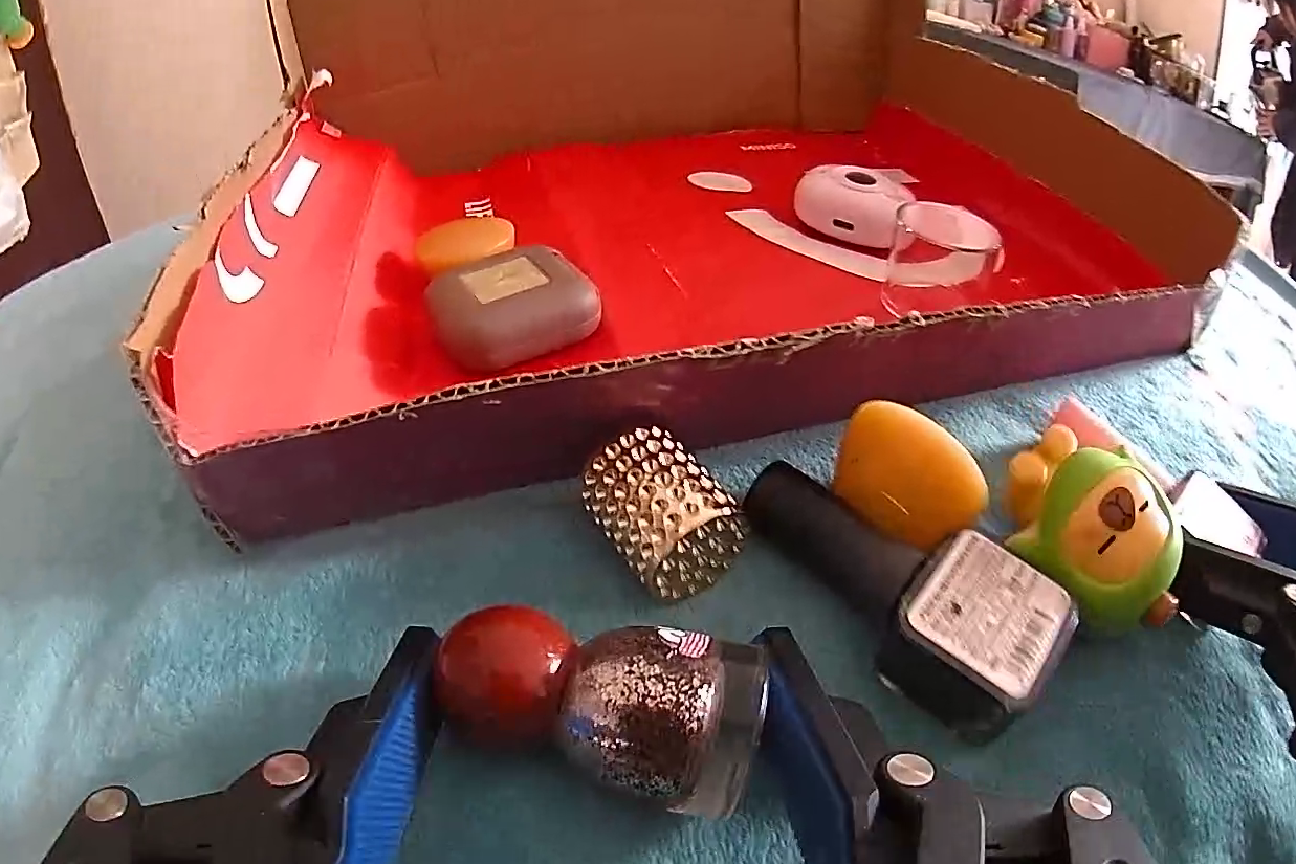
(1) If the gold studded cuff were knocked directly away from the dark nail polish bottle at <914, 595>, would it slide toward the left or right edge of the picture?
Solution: Left
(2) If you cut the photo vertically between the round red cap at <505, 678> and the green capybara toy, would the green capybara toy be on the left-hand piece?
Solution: No
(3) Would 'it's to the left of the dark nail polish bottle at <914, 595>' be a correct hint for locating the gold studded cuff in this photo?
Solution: Yes
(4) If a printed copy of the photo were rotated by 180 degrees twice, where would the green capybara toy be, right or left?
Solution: Right
